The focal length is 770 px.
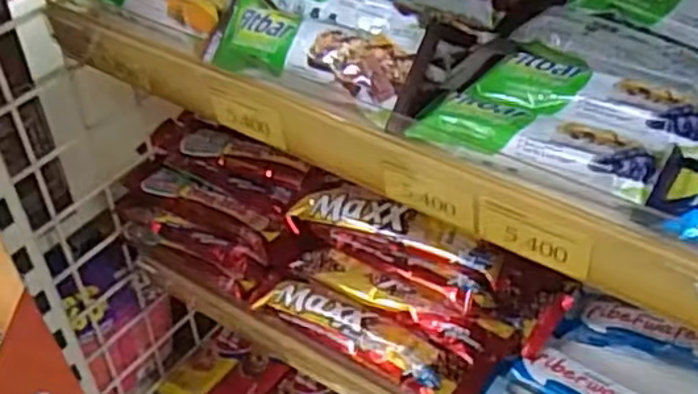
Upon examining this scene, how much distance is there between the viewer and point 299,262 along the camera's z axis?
0.56m

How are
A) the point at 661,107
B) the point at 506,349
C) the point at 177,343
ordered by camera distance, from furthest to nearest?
the point at 177,343 > the point at 506,349 > the point at 661,107

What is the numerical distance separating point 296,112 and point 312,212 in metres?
0.14

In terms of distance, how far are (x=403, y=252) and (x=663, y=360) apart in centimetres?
19.2

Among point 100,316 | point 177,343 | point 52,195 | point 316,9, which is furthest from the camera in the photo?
point 177,343

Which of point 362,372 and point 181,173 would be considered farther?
point 181,173

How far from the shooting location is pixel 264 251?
57.4 cm

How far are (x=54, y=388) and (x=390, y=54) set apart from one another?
0.31 metres

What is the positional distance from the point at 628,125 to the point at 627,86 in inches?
0.98

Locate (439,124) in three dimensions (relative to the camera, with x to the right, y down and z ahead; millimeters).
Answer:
(44, -35, 377)

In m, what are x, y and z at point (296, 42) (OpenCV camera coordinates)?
(-0.027, -0.080, 0.405)

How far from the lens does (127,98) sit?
23.46 inches

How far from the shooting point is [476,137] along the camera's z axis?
369mm

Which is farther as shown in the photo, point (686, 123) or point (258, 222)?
point (258, 222)

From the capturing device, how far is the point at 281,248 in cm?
57.6

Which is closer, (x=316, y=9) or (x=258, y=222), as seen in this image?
(x=316, y=9)

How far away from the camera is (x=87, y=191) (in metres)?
0.60

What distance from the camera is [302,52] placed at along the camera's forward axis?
401 millimetres

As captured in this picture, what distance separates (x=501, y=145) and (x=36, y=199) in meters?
0.36

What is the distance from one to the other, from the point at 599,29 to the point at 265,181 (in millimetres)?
268

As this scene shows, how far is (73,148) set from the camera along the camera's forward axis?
571 mm

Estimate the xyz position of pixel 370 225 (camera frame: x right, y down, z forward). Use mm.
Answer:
(15, 20, 524)

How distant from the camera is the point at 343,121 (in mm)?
394
